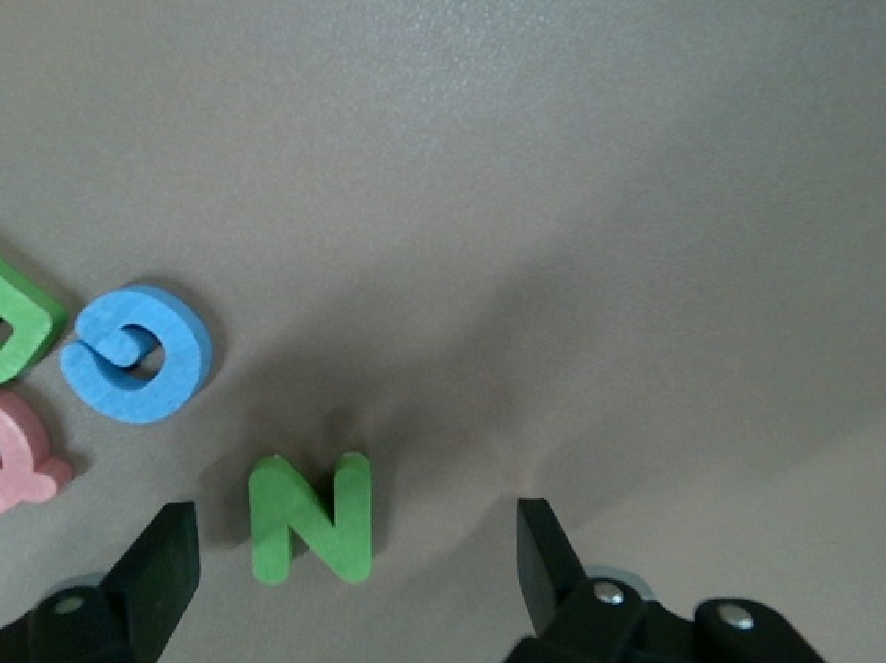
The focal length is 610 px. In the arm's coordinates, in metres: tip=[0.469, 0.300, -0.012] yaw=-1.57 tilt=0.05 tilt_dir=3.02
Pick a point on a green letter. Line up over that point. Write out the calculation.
Green letter: at (287, 505)
Spot straight below the gripper: (357, 516)
Gap right in the image ~ -0.016 m
Gap up in the image ~ 0.012 m
Image right, in the arm's axes = (cos(yaw), sin(yaw)) = (cos(-1.57), sin(-1.57)) = (0.001, -1.000)
Image up, in the arm's axes = (-sin(yaw), cos(yaw)) = (1.000, 0.001)
Move = gap right * image right + gap up * image up = -0.016 * (0.001, -1.000) + 0.012 * (1.000, 0.001) = (0.012, 0.016) m
Target = tip + move = (0.469, 0.300) + (0.012, 0.016) = (0.481, 0.316) m
Distance to move = sqrt(0.012**2 + 0.016**2) = 0.02000 m
Already lined up (within 0.02 m)? 0.02000 >= 0.02, so no
